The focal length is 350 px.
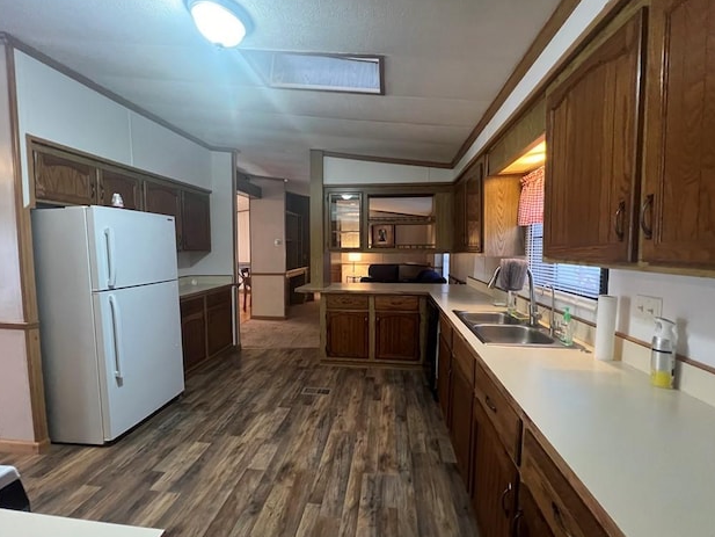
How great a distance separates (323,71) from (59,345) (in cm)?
255

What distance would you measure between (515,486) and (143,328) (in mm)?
2556

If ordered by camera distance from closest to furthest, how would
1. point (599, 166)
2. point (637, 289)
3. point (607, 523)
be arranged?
1. point (607, 523)
2. point (599, 166)
3. point (637, 289)

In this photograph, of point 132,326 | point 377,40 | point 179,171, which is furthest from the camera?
point 179,171

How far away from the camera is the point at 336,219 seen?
4.22 metres

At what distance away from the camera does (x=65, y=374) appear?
2305mm

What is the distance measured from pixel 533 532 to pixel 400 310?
271 centimetres

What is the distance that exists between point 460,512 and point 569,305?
123 cm

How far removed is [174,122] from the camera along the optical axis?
3407 mm

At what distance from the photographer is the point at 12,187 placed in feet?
6.88

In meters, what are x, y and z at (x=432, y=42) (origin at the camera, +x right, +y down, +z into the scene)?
(0.39, -1.16, 1.77)

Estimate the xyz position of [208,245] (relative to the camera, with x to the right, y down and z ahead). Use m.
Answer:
(-1.83, -0.28, 4.22)

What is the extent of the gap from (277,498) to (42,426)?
1705mm

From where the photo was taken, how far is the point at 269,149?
13.8 feet

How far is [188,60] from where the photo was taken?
2150 mm

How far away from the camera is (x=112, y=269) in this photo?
2.28 m

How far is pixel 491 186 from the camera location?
107 inches

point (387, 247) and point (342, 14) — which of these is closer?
point (342, 14)

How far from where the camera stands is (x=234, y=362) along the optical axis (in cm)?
403

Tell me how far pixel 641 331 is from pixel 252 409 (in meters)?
2.64

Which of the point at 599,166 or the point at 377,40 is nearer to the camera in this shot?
the point at 599,166

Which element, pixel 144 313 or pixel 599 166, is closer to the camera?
pixel 599 166

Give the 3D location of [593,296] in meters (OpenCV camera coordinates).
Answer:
(1.22, 0.14, 1.79)
